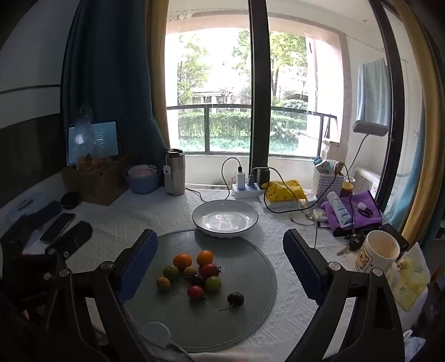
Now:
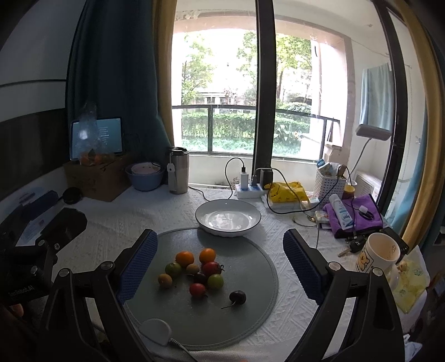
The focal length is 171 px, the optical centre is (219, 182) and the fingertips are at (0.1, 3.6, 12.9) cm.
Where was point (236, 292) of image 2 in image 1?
[234, 294]
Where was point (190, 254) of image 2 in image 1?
[188, 257]
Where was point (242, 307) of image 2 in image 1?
[241, 309]
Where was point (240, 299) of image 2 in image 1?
[238, 301]
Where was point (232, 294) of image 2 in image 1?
[230, 296]
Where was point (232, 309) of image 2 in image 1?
[230, 311]
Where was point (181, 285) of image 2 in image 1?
[179, 288]
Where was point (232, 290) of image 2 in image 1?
[230, 292]
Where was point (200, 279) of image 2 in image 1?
[198, 282]
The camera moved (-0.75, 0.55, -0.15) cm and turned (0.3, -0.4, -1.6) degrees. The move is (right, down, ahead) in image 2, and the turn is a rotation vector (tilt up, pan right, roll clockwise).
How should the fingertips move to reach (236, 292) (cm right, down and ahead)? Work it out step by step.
Same point in image 1: (234, 294)
Lens distortion: too large to triangulate
Depth by eye ≈ 23.9 cm
Right of the camera ≈ 2.7 cm
Down from the camera ≈ 18.3 cm
Offset = (right, down, depth) - fingertips = (2.7, 18.3, 23.9) - (0.1, 3.6, 12.9) = (2.6, 14.7, 11.0) cm
Between the fingers? no
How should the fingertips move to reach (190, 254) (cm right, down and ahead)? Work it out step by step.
Same point in image 1: (188, 257)
Lens distortion: small
Corrected for the turn = (188, 257) rotated by (-0.3, 0.4, 1.6) degrees = (187, 257)
Disparity in x = 187 - 190 = -3 px, too small to triangulate
Depth by eye ≈ 31.8 cm
Right of the camera ≈ -5.8 cm
Down from the camera ≈ 14.6 cm
Offset = (right, down, depth) - fingertips = (-5.8, 14.6, 31.8) - (0.1, 3.6, 12.9) = (-5.9, 11.0, 18.9) cm
Between the fingers? no
